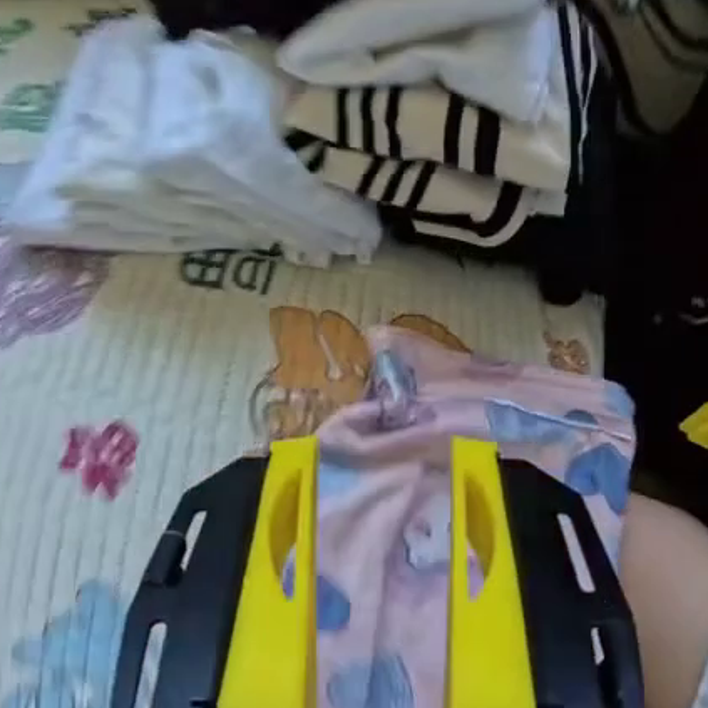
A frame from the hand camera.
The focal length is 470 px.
[request] Which of the point at (318, 285) and the point at (365, 672) is at the greater distance from the camera? Use a full sentence.
[reply] Between the point at (318, 285) and the point at (365, 672), the object deeper in the scene is the point at (318, 285).
[request] distance camera the point at (215, 261)
Answer in a sentence.
[reply] The camera's distance to the point at (215, 261) comes out to 360 millimetres.
[request] Estimate depth: the point at (354, 315). Use a full sentence.
[reply] Along the camera's viewing axis, the point at (354, 315) is 368 millimetres out.
[request] Ranking the point at (486, 343) and the point at (94, 511) by distance from the camera, which comes out farther? Use a full sentence.
[reply] Of the pair the point at (486, 343) and the point at (94, 511), the one farther out is the point at (486, 343).
[request] What's the camera depth reading for the point at (464, 164)? Use a full sentence.
[reply] The point at (464, 164) has a depth from the camera of 298 millimetres.
[request] Could you tell me how far apart the point at (318, 285) and the point at (486, 343) really are? Use a full sentence.
[reply] distance from the point at (318, 285) to the point at (486, 343) is roughly 147 millimetres
